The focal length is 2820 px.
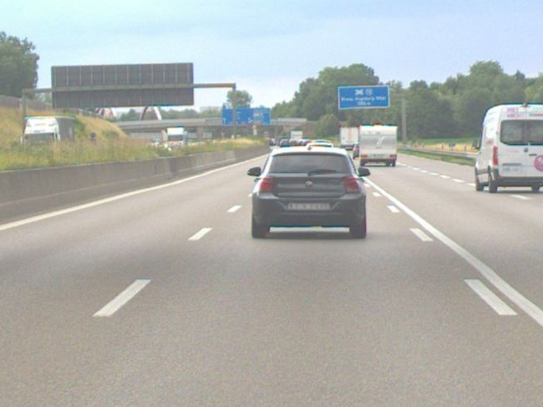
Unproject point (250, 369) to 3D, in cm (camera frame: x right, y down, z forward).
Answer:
(-14, 109, 1870)

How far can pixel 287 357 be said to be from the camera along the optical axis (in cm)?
1955

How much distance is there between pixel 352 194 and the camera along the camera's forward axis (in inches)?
1636

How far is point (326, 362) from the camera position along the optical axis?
1924 cm

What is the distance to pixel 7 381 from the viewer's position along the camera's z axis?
698 inches

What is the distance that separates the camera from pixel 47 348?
20.4 m

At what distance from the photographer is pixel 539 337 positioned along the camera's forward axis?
845 inches

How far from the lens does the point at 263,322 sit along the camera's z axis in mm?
23505

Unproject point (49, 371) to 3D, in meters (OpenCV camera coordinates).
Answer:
(-1.46, 1.10, 18.61)

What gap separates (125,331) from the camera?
22.6 meters

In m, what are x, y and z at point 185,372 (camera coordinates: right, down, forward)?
(-0.56, 1.10, 18.56)

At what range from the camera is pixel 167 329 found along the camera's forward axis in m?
22.7
